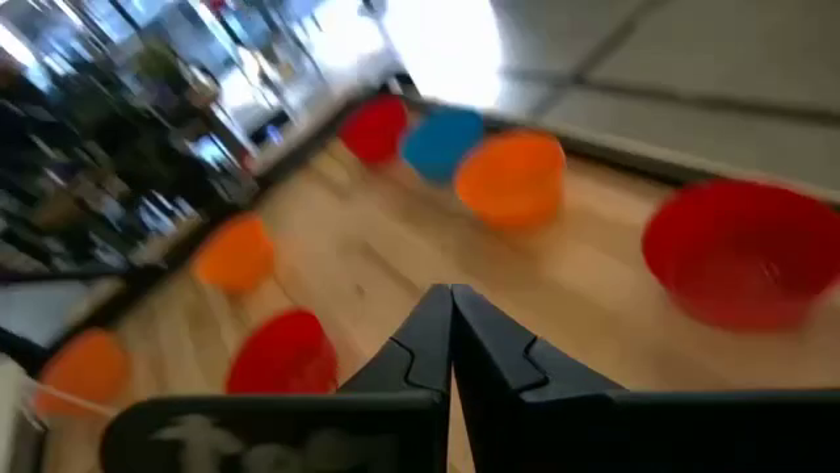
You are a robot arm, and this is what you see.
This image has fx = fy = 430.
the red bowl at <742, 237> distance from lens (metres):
0.336
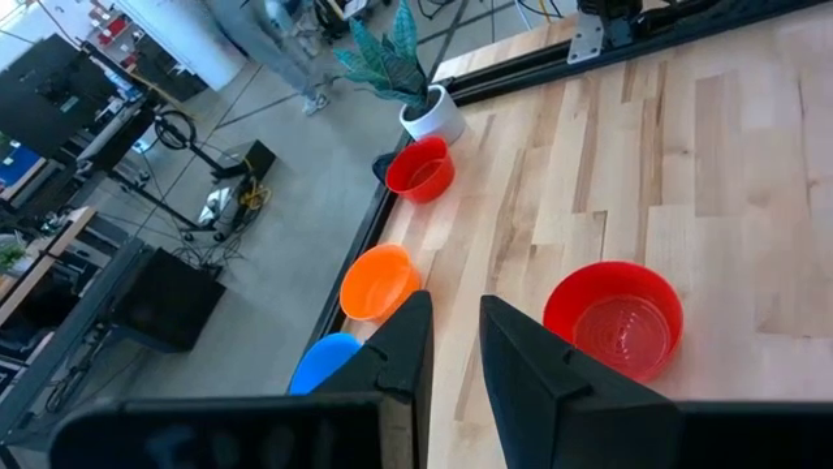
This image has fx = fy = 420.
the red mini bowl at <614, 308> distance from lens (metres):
0.421
